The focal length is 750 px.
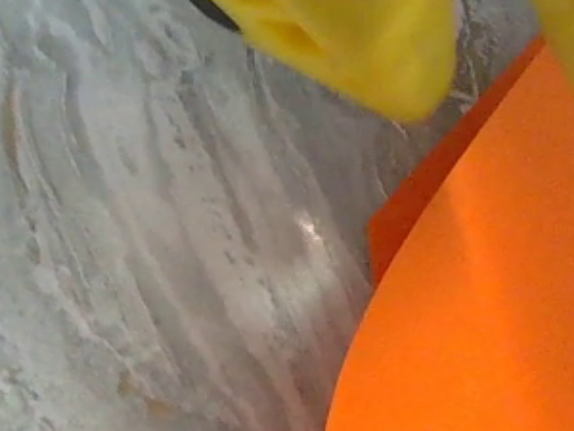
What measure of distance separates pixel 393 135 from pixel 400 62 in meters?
0.063

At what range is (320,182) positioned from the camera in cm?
17.2

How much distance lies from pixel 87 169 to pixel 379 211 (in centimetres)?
6.4

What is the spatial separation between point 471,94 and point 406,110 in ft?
0.224

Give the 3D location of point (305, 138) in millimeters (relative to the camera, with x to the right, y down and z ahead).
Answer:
(4, -17, 176)

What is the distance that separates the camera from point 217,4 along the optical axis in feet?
0.396

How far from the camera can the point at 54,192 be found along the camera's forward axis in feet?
0.503

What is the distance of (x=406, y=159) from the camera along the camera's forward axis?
0.597 feet

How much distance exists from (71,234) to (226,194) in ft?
0.111

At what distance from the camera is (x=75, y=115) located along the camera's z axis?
0.530 ft

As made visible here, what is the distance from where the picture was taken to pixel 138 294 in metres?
0.149

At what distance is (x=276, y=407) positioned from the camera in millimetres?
148

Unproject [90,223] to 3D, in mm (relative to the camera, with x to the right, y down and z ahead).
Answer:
(-39, 2, 153)

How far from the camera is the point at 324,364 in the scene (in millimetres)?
154

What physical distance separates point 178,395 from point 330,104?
79mm

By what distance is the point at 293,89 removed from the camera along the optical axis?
181 mm

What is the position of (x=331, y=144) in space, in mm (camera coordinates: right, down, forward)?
(11, -16, 177)

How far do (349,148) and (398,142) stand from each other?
0.044 ft
